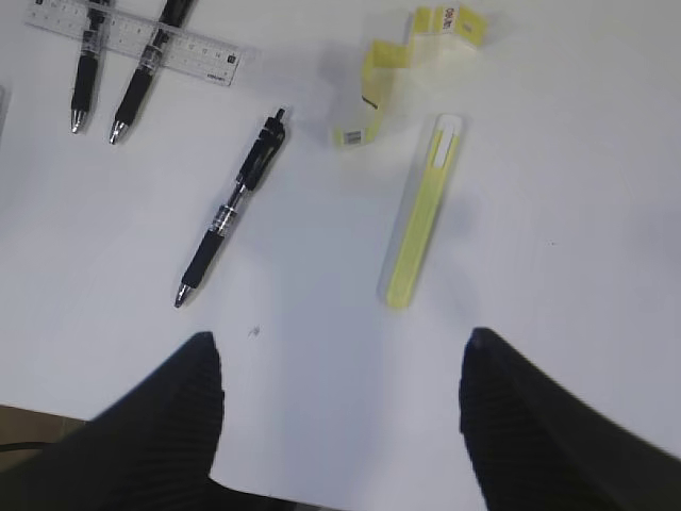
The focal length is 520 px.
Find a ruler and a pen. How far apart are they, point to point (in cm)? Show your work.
Ruler: pixel (209, 59), depth ≈ 35.6 cm
Pen: pixel (272, 135), depth ≈ 34.3 cm
Offset across the image ≈ 7.0 cm
Depth offset = 35.6 - 34.3 = 1.3 cm
Distance = √(offset across the image² + depth offset²) = √(7.0² + 1.3²) = 7.1 cm
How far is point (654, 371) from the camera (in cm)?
30.9
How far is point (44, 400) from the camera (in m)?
0.348
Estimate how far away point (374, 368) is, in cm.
32.7
